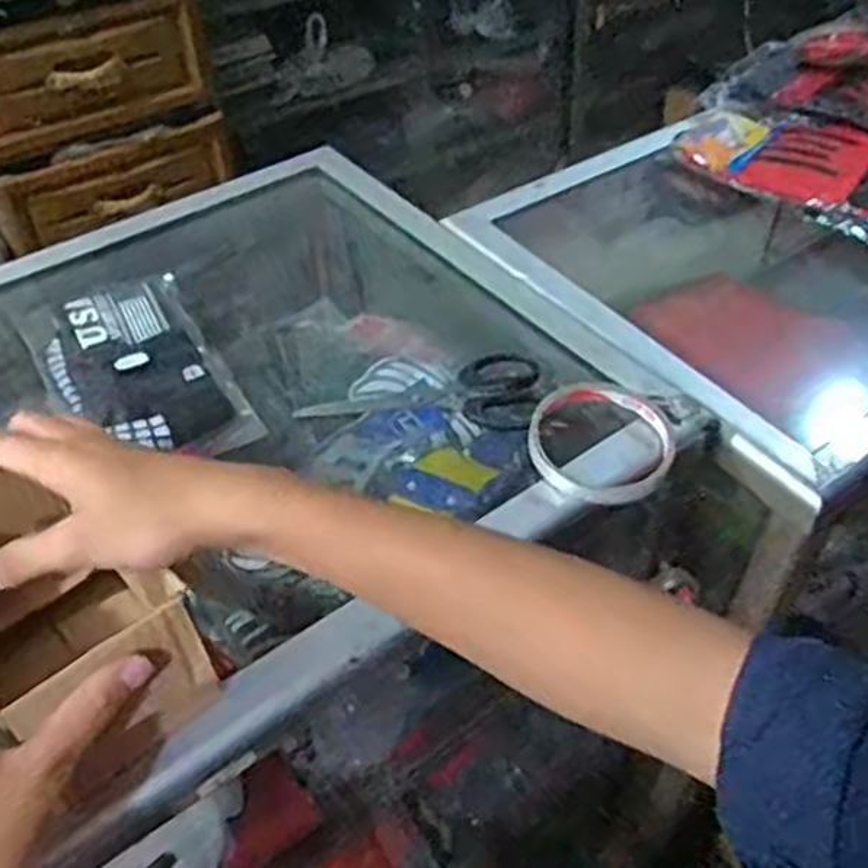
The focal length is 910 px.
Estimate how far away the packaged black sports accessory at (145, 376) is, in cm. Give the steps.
Edge pixels: (101, 288), (206, 455)
Actual span ~ 12.4 cm
Apparent span = sqrt((206 - 101)**2 + (455 - 288)**2) = 197 px
Distance = focal length * actual span / apparent span = 910 * 12.4 / 197 = 57.3 cm
